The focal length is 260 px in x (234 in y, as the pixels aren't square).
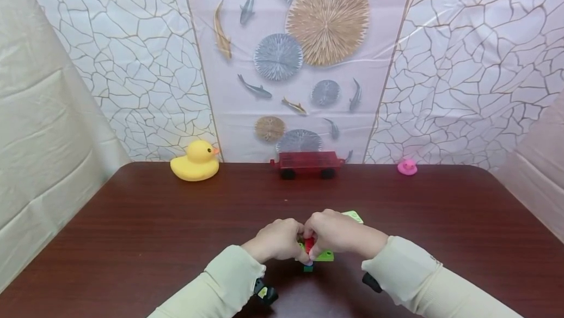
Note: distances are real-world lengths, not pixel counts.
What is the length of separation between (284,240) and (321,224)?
6.0cm

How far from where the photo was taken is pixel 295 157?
0.70m

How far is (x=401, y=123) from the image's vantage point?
0.64 m

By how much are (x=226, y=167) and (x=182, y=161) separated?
0.12 m

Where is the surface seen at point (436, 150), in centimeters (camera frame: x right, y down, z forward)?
(40.4, -2.5, 69.5)

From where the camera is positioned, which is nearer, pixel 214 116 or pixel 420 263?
pixel 420 263

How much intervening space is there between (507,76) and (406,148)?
0.816ft

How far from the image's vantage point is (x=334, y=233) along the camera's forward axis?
1.145 feet

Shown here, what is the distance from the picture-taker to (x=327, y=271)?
456 millimetres

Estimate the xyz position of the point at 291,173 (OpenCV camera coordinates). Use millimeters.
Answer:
(25, 40, 671)

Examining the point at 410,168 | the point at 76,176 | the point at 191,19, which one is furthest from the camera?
the point at 410,168

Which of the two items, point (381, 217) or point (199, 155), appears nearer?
point (381, 217)

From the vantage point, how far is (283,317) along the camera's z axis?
0.39 meters

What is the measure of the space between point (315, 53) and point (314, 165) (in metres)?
0.29

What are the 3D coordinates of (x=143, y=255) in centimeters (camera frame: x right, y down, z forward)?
(-26.3, 20.2, 48.6)

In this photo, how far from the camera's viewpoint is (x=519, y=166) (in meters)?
0.60

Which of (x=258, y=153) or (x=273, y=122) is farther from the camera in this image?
(x=258, y=153)

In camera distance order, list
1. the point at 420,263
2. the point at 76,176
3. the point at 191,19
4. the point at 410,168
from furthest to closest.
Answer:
the point at 410,168 → the point at 76,176 → the point at 191,19 → the point at 420,263

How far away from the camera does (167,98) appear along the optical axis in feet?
2.04

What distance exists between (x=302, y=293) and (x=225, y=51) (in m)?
0.52

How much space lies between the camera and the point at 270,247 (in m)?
0.36

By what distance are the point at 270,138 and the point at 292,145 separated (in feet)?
0.21

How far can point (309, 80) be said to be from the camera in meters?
0.57
